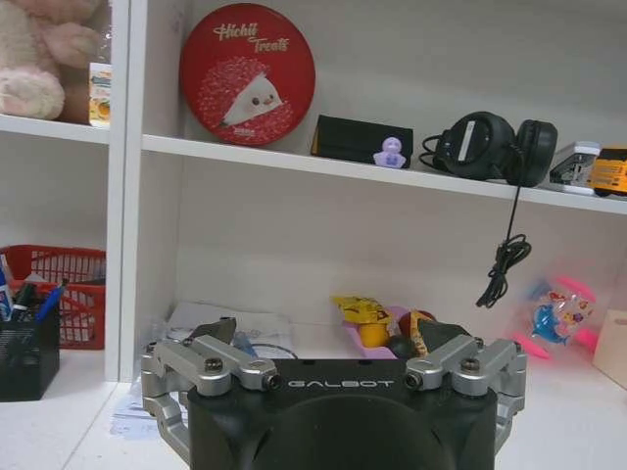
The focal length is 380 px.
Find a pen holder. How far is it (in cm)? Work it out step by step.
Location: (28, 334)
Opposite edges: (29, 308), (29, 399)
Span in pixels = 399 − 308 = 91 px
Physical span ≈ 11.5 cm
Depth = focal length × physical span ÷ span in pixels = 380 × 11.5 ÷ 91 = 48.0 cm
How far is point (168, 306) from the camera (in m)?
0.716
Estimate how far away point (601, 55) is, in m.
0.740
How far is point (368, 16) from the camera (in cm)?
68.2
